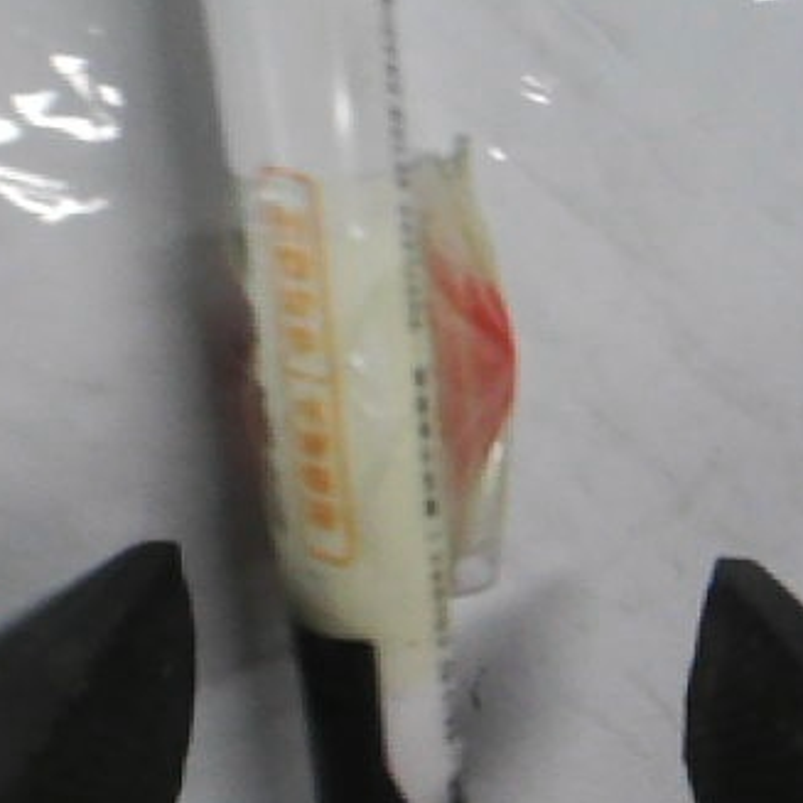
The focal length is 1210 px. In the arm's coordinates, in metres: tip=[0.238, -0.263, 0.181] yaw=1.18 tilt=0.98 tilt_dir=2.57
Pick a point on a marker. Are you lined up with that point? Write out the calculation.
Marker: pixel (332, 492)
Spot straight below the gripper: (439, 638)
Gap right in the picture ~ -0.015 m
Gap up in the picture ~ 0.005 m
Picture right, in the arm's axes = (cos(yaw), sin(yaw)) = (cos(1.18), sin(1.18)) = (0.381, 0.925)
Picture up, in the arm's axes = (-sin(yaw), cos(yaw)) = (-0.925, 0.381)
Move = gap right * picture right + gap up * picture up = -0.015 * (0.381, 0.925) + 0.005 * (-0.925, 0.381) = (-0.010, -0.012) m
New position = tip + move = (0.238, -0.263) + (-0.010, -0.012) = (0.228, -0.275) m
Distance to move = sqrt((-0.010)**2 + (-0.012)**2) = 0.016 m
Lined up (within 0.02 m)? 0.016 < 0.02, so yes
